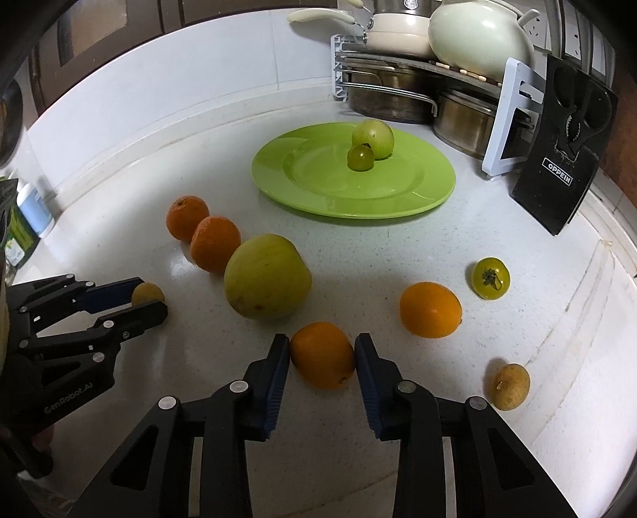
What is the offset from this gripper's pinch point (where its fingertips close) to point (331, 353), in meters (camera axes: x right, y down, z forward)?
(0.003, 0.000, -0.022)

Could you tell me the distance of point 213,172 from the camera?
27.8 centimetres

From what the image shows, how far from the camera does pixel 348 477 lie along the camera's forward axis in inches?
3.66

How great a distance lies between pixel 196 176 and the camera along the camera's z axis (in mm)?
277

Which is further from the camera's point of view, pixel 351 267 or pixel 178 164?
pixel 178 164

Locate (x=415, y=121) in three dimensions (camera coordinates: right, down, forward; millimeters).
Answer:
(170, -278, 362)

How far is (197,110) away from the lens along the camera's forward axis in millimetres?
370

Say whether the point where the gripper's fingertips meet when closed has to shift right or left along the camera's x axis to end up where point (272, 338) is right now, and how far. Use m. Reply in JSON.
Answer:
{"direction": "left", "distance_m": 0.031}

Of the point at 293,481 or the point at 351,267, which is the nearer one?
the point at 293,481

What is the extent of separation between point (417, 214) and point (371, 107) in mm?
291

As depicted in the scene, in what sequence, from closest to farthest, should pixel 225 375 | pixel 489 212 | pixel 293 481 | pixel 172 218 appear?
pixel 293 481 < pixel 225 375 < pixel 172 218 < pixel 489 212

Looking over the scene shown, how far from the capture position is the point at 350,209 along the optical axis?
0.616 feet

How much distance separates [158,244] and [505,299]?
1.019 feet

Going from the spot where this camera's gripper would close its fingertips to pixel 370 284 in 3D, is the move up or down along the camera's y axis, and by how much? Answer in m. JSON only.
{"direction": "up", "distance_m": 0.029}

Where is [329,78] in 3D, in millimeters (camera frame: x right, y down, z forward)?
(15, -448, 432)

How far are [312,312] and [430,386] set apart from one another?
0.09 metres

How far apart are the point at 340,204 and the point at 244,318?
0.12 m

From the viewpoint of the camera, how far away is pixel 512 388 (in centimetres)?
9.2

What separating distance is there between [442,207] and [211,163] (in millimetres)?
301

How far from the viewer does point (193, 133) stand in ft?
1.29

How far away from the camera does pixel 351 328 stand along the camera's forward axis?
14.6 cm

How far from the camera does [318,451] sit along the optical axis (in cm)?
10.3

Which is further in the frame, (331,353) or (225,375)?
(225,375)

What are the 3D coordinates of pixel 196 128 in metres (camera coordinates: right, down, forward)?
(-0.258, -0.297, 0.389)

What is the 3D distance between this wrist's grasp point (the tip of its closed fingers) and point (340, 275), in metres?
0.06

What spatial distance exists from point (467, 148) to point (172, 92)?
0.54m

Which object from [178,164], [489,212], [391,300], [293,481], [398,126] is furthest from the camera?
[398,126]
